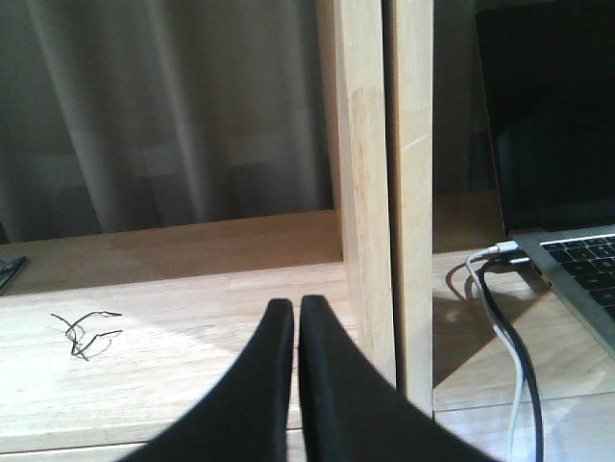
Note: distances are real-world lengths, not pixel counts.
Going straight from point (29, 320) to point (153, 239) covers 16.4 cm.
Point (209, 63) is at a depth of 58.9 cm.
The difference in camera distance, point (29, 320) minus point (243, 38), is -14.2 cm.
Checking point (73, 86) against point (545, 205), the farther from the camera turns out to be point (73, 86).
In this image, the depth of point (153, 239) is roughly 56.8 cm.
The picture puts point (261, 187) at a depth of 66.0 cm.
